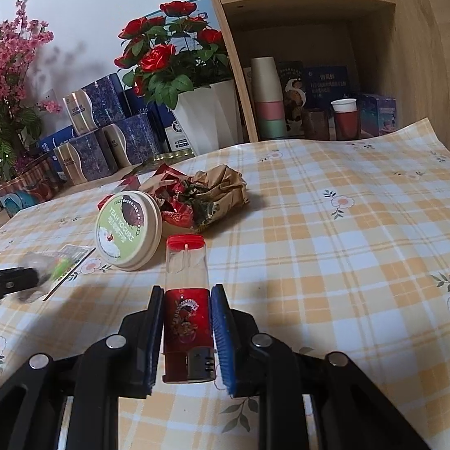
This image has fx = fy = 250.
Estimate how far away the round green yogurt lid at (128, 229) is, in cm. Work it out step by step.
Real size ≈ 8.6 cm
Endpoints: (128, 190), (128, 271)
Apparent size = 271 - 190 = 81 px
Depth = focal length × real size / apparent size = 250 × 8.6 / 81 = 26.5 cm
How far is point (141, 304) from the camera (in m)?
0.223
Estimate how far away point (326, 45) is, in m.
0.556
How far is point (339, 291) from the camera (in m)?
0.170
